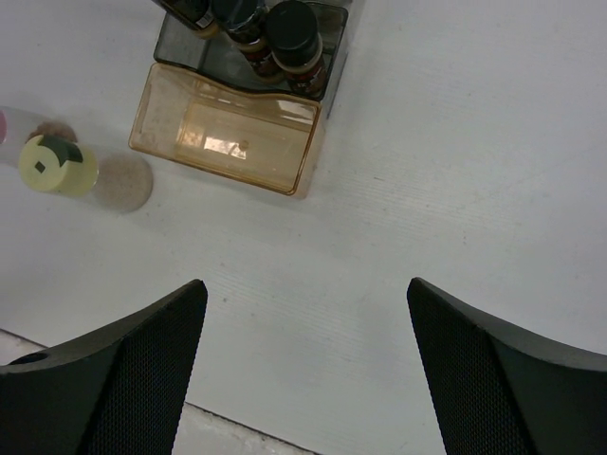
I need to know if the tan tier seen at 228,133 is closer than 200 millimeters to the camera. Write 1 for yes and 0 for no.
0
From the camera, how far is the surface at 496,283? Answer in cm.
33.5
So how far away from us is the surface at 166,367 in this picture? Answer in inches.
4.3
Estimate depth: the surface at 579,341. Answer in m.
0.322
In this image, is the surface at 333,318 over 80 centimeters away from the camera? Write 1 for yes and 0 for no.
0
